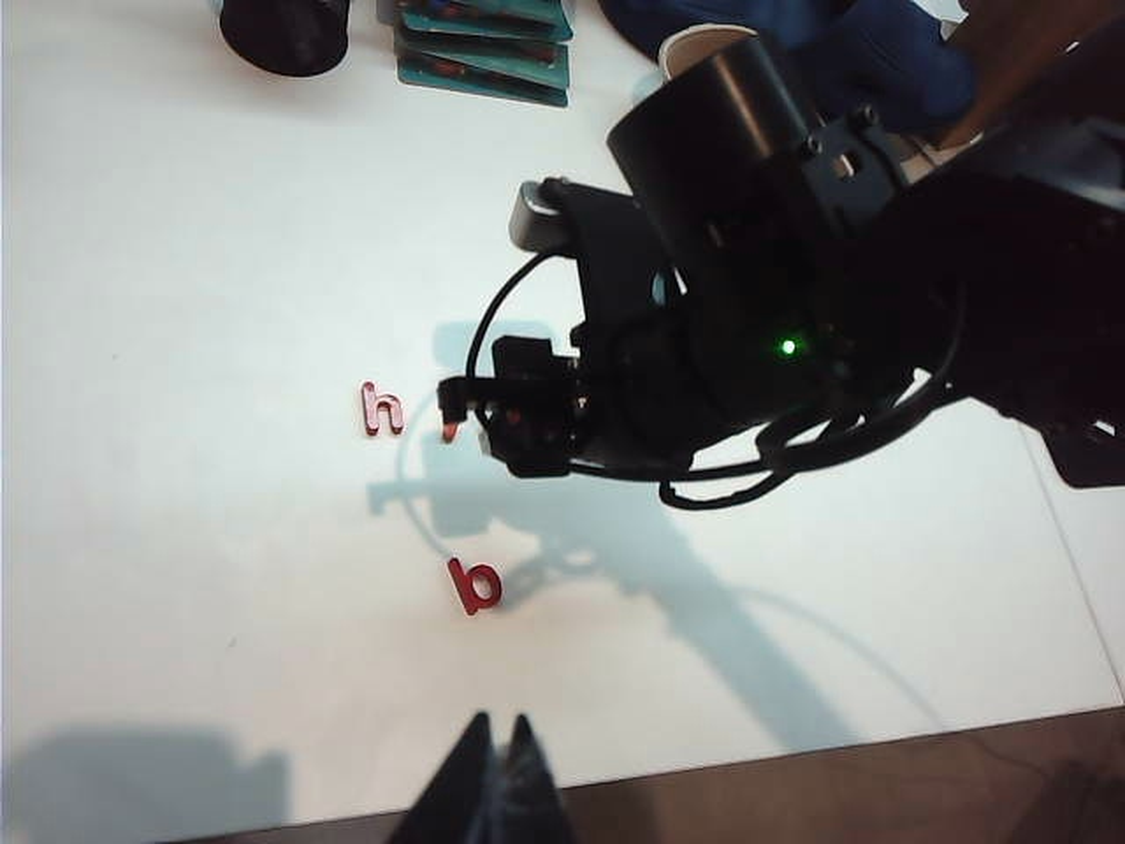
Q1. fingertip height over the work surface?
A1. 0.327 metres

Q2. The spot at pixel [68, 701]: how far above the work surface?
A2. 0.000 metres

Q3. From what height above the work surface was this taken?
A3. 0.426 metres

